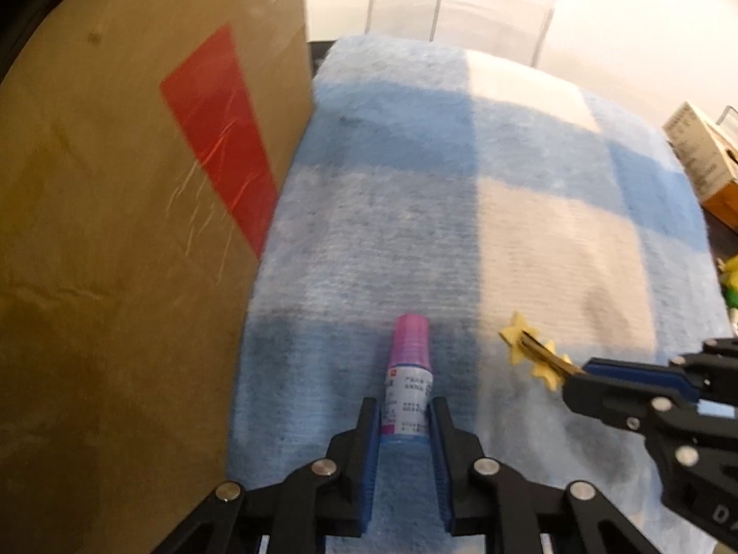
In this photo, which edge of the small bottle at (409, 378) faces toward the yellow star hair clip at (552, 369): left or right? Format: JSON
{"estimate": "right"}
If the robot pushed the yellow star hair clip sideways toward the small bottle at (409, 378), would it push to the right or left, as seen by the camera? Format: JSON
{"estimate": "left"}
